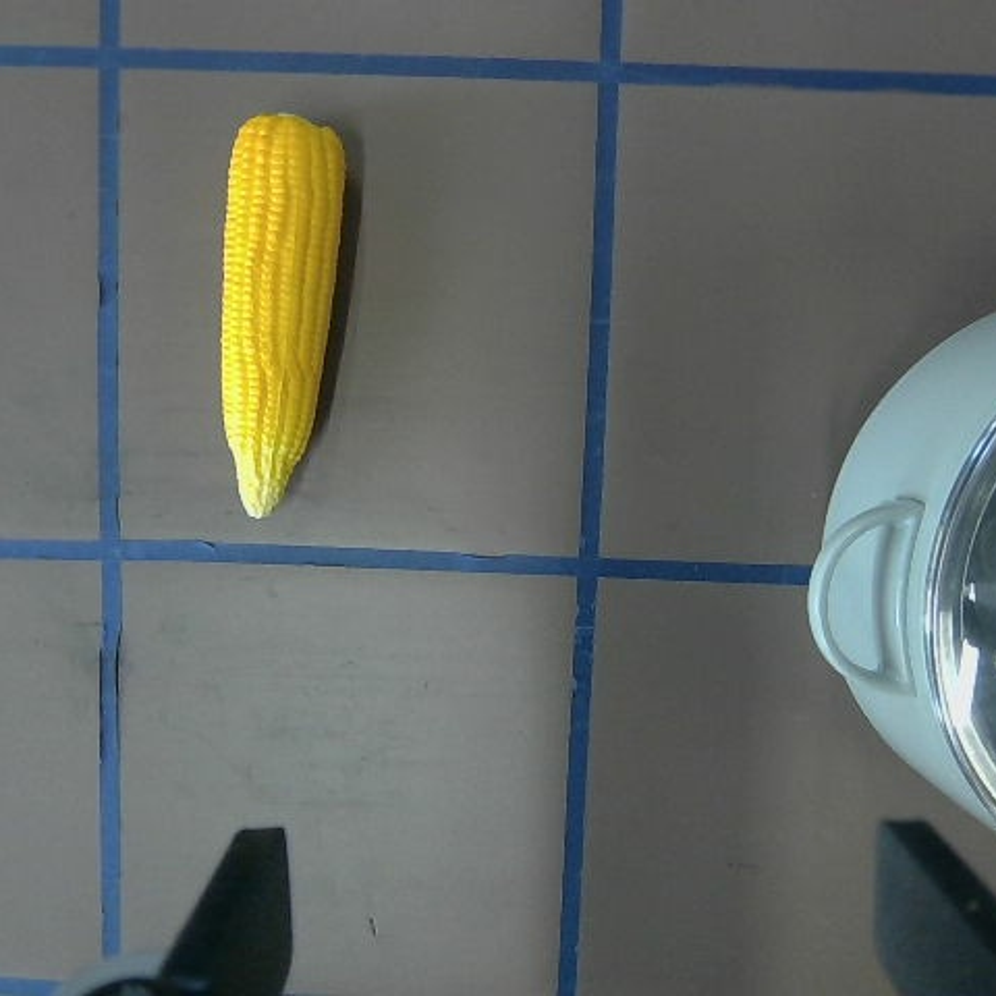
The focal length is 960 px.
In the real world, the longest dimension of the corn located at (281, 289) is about 7.2 inches.
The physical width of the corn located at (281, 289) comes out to 2.0 inches.
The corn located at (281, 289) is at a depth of 16.8 inches.
